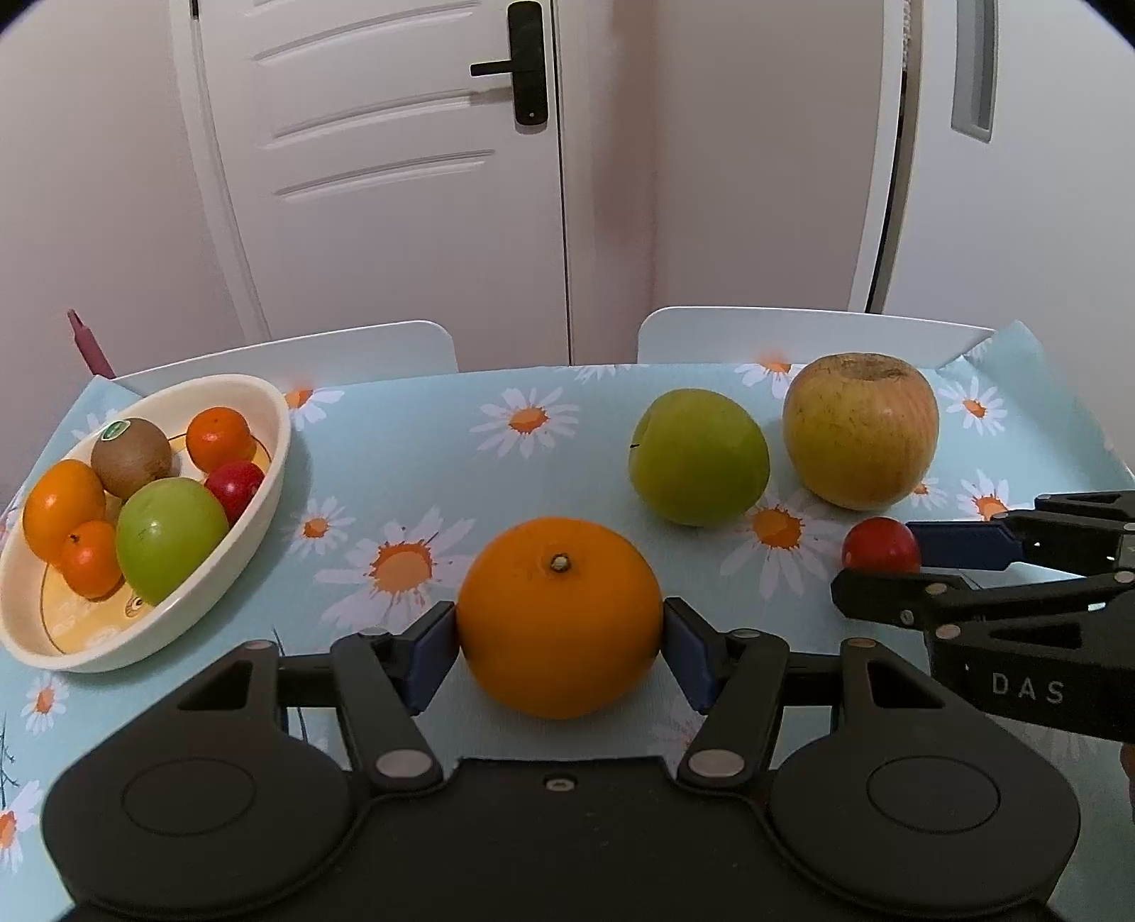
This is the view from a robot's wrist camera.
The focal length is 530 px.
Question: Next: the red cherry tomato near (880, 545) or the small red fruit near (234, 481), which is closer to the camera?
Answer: Should be the red cherry tomato.

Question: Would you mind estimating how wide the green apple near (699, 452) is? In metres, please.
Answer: Looks like 0.054 metres.

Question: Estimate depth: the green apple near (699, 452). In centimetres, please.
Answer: Around 18.4 centimetres.

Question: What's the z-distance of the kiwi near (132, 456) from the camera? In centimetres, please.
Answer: 21.4 centimetres or so.

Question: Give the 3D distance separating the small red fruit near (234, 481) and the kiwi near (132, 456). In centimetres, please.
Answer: Straight line: 8.7 centimetres.

